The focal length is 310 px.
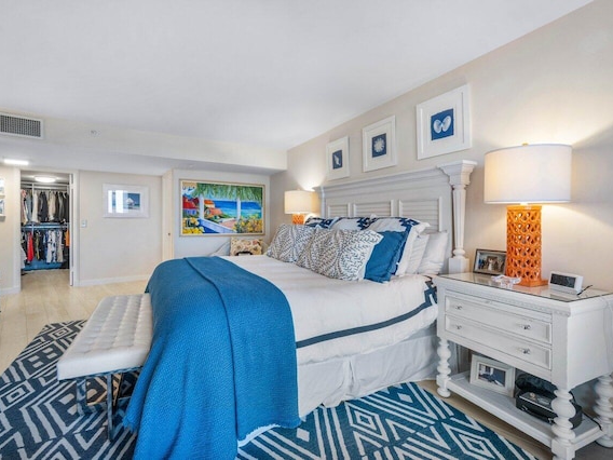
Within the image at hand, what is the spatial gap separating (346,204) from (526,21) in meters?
2.07

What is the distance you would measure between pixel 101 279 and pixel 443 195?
221 inches

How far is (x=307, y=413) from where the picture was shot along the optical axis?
5.77 feet

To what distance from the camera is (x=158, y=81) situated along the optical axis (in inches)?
100

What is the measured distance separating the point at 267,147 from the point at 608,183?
384cm

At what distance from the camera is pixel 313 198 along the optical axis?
4.11 metres

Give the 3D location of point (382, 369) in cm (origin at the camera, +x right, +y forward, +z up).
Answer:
(49, 208, -92)

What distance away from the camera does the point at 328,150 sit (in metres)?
3.92

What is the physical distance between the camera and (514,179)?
68.0 inches

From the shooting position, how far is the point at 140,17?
1.76 m

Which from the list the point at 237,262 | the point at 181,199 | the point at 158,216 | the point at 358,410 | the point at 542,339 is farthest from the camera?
the point at 158,216

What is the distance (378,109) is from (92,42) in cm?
244

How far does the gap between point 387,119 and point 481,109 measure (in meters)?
0.90

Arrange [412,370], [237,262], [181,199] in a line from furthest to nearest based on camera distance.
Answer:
[181,199], [237,262], [412,370]

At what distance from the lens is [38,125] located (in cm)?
319

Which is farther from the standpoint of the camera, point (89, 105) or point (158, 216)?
point (158, 216)

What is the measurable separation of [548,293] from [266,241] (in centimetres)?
427

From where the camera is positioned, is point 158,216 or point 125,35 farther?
point 158,216

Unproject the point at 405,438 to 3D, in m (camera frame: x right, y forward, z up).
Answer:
(0.51, 1.65, -1.08)

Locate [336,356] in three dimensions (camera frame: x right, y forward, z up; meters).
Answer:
(0.17, 1.80, -0.72)

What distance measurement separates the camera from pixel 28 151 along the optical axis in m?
3.65

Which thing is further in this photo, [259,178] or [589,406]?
[259,178]

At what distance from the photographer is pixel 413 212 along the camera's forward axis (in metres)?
2.76
